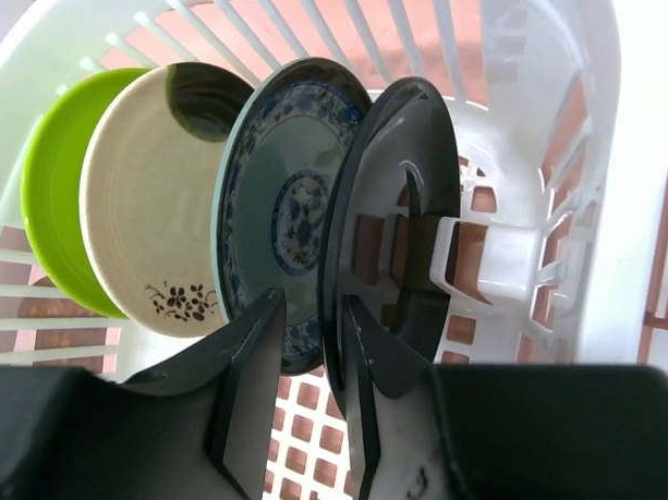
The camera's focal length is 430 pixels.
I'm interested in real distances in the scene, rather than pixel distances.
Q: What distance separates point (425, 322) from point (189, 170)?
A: My estimate is 6 in.
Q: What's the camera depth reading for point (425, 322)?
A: 9 in from the camera.
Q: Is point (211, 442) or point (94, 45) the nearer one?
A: It looks like point (211, 442) is nearer.
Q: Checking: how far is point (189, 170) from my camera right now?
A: Maybe 9 in.
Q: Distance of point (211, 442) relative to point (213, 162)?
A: 8 in
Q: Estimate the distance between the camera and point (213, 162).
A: Around 10 in.
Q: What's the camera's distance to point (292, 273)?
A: Roughly 8 in from the viewpoint.
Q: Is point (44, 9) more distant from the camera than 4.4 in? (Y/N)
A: Y.
